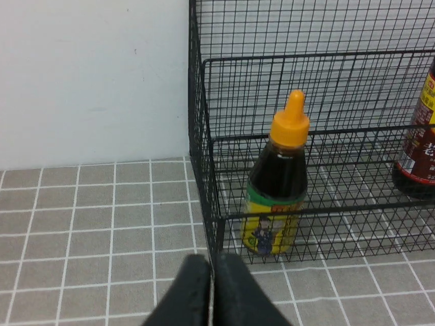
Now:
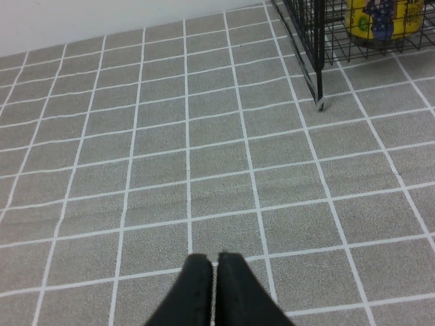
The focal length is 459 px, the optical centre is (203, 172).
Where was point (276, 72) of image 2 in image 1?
[187, 241]
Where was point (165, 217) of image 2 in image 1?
out of view
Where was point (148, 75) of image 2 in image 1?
[78, 224]
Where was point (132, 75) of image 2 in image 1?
[64, 222]
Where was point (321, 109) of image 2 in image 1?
hidden
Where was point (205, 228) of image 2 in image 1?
out of view
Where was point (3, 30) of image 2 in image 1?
out of view
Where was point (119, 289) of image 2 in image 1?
out of view
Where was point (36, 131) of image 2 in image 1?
out of view
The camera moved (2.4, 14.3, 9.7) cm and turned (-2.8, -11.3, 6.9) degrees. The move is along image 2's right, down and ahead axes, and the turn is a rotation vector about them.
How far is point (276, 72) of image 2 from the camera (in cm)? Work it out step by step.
In image 1: (187, 241)
Lens distortion: small
Without the rotation = (187, 241) rotated by (2.8, 11.3, -6.9) degrees = (285, 215)
Shift in y = 215 - 72 = 143 px
Pixels from centre = 215 - 172 = 43 px
Depth = (focal length · move down - pixels from centre · move ahead) / shift = (459 · 14.3 - 43 · 9.7) / 143 = (6563.7 - 417.1) / 143 = 6146.6 / 143 = 43.0 cm
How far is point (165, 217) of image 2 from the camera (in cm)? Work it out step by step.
In image 1: out of view, so can't triangulate
Estimated depth ≈ 31.4 cm
